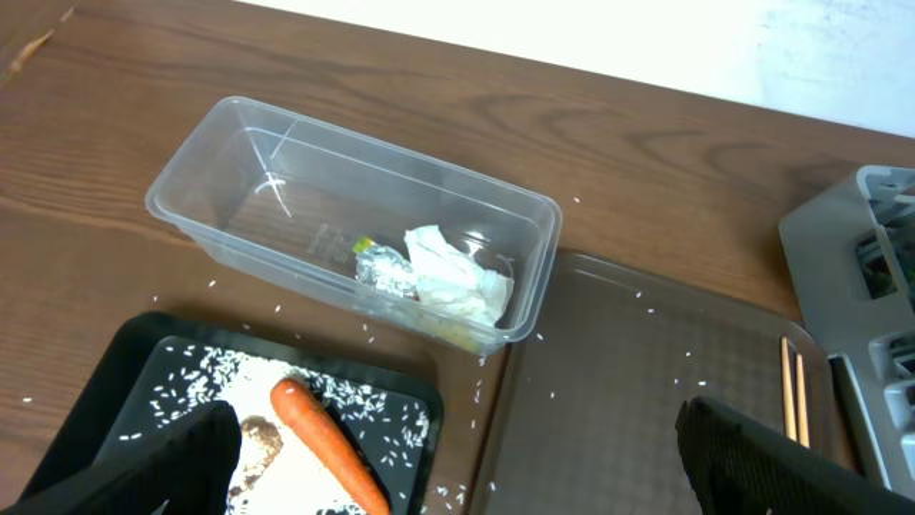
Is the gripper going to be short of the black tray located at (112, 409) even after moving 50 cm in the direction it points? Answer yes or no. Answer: no
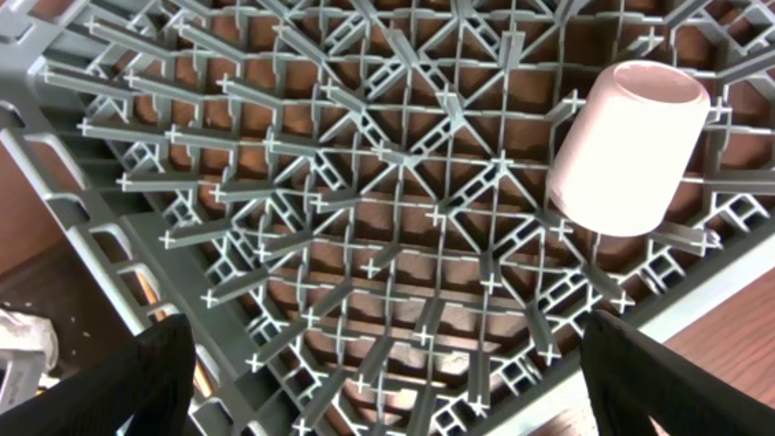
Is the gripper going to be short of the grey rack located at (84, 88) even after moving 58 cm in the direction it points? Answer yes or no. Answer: no
